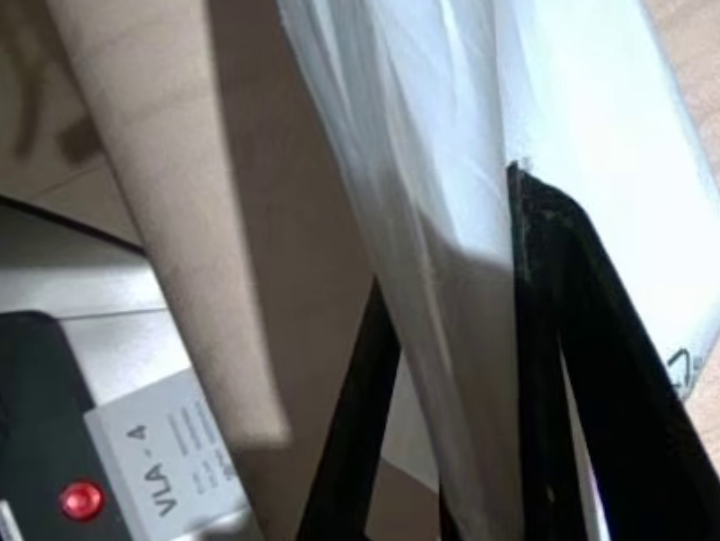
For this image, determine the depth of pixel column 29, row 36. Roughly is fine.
115 cm.
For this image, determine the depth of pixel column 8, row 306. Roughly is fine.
82 cm.
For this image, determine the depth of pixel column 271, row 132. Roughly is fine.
28 cm.
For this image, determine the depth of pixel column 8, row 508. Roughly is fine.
81 cm.
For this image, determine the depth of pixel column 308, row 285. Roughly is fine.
28 cm.
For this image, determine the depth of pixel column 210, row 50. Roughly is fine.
29 cm.
